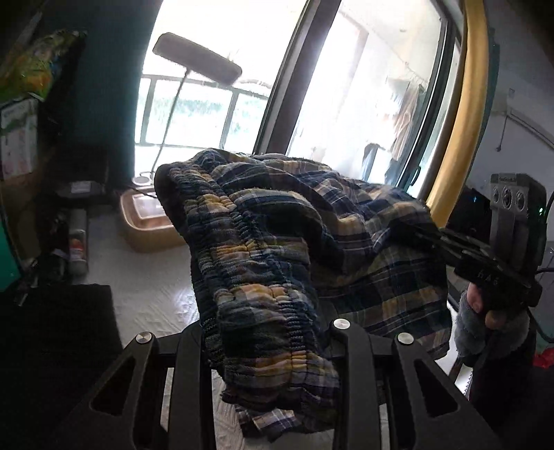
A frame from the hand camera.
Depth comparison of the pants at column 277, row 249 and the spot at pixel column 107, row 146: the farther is the spot at pixel column 107, row 146.
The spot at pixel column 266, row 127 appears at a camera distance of 51.7 cm.
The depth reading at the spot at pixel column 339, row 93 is 184.0 cm.
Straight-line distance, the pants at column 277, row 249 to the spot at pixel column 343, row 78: 238.3 cm.
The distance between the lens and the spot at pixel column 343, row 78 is 172.3 cm.
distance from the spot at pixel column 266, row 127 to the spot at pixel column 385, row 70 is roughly 173.4 cm
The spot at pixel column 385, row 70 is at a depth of 131.3 cm.
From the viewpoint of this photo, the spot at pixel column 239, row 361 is 6.4 cm away.
